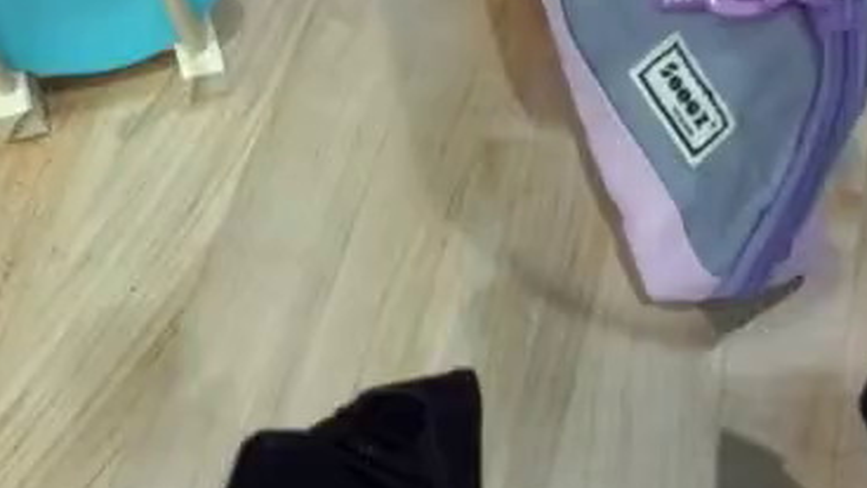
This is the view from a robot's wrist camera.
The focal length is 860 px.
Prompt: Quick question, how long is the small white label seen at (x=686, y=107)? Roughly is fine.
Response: Probably 4 cm.

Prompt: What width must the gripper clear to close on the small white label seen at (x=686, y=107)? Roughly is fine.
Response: Just about 2 cm.

